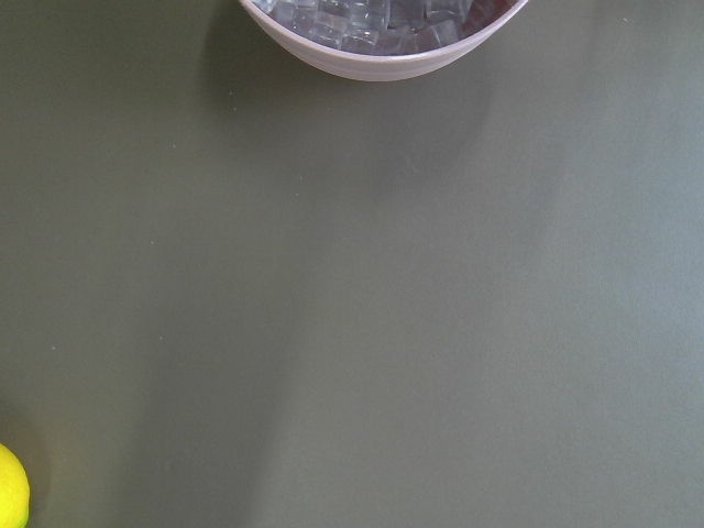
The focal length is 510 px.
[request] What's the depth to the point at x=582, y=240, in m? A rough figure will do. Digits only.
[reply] 0.35
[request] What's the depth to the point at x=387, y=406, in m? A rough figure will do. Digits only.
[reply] 0.34
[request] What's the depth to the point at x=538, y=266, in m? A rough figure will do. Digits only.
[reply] 0.34
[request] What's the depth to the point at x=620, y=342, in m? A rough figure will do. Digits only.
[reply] 0.34
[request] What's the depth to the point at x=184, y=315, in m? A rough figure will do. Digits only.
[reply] 0.34
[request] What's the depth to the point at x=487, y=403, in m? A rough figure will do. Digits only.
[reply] 0.34
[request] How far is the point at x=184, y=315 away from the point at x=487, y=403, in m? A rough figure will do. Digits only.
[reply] 0.21
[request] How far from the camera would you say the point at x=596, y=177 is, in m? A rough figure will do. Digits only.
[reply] 0.35
